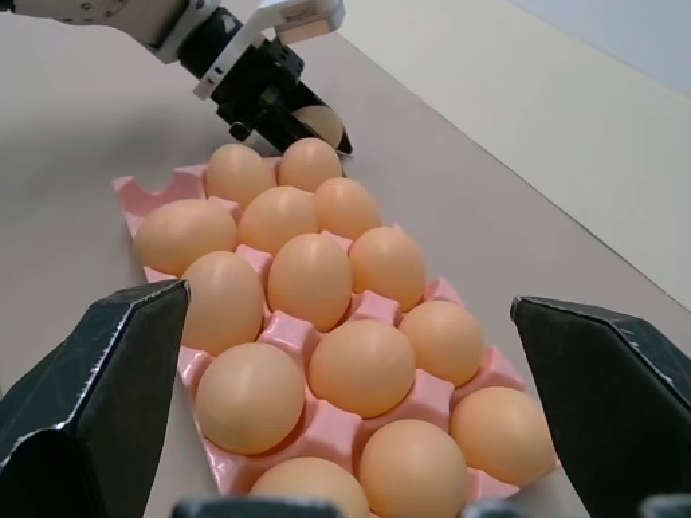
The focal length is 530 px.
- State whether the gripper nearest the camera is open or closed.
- The gripper is open.
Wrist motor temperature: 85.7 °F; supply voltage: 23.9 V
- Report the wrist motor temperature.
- 85.7 °F
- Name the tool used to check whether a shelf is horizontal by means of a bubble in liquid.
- A spirit level
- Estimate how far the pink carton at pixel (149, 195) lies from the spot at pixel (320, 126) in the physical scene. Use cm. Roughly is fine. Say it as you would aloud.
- thirteen centimetres
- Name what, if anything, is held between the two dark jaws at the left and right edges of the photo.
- Nothing yet
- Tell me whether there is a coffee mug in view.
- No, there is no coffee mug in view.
